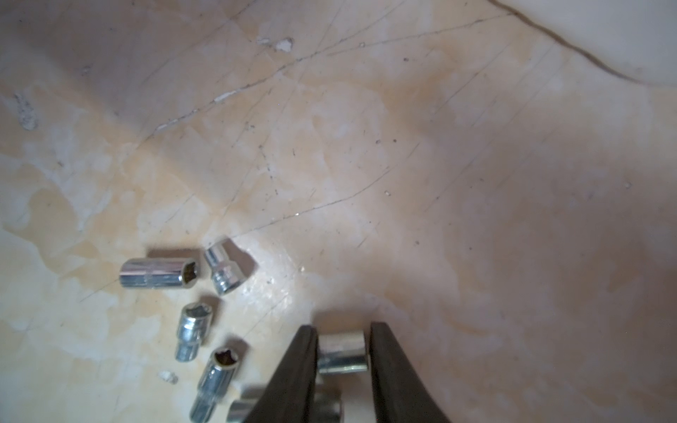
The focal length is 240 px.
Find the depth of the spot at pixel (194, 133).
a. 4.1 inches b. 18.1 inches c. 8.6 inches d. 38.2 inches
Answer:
a
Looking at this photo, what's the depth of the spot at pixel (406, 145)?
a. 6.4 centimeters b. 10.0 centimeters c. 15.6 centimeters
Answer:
b
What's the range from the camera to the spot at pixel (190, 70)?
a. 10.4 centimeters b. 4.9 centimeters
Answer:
a
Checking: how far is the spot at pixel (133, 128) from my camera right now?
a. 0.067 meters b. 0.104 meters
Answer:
b
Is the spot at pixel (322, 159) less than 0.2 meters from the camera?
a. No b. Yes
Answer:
b
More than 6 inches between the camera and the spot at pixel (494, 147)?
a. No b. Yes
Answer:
a
